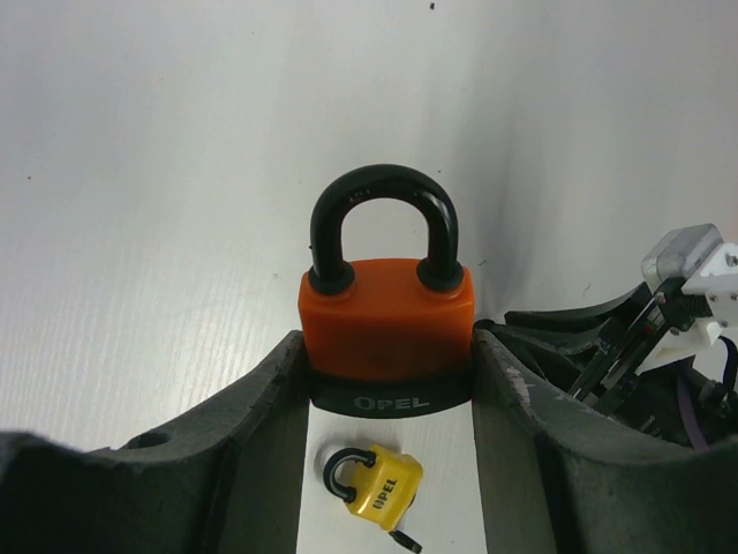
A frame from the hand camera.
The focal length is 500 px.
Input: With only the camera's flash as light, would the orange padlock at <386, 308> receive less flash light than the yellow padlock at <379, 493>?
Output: no
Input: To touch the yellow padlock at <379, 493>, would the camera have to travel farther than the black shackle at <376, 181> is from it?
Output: yes
